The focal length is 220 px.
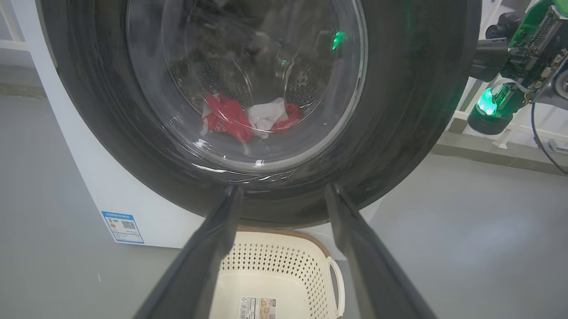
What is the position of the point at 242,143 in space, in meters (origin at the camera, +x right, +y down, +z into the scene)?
(-0.080, -0.052, 0.407)

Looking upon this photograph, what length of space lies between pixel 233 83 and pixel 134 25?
0.554 feet

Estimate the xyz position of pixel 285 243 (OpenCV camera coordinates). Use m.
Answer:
(0.003, 0.167, 0.499)

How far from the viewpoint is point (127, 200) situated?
435mm

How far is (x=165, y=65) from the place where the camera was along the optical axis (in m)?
0.344

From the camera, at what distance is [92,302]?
43.4 cm

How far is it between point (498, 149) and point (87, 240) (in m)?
2.086

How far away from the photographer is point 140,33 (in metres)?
0.282

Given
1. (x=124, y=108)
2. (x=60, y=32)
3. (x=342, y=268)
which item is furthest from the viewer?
(x=342, y=268)

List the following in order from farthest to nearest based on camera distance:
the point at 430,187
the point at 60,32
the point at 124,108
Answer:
1. the point at 430,187
2. the point at 124,108
3. the point at 60,32

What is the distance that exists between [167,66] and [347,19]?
0.936ft

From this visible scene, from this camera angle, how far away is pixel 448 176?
112.1cm

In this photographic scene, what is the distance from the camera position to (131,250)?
0.542m

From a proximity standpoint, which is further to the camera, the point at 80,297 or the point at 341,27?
the point at 80,297

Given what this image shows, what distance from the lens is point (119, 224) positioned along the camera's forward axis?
0.482 meters

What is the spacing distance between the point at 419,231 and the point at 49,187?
1.249 meters

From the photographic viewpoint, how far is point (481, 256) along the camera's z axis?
713 millimetres

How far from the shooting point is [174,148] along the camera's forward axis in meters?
0.355

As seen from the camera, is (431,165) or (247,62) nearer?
(247,62)

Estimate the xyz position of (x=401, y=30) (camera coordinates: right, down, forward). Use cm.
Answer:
(13.0, -15.7, 23.3)

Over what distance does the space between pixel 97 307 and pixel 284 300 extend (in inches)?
15.65

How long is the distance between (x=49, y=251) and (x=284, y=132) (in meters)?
0.645
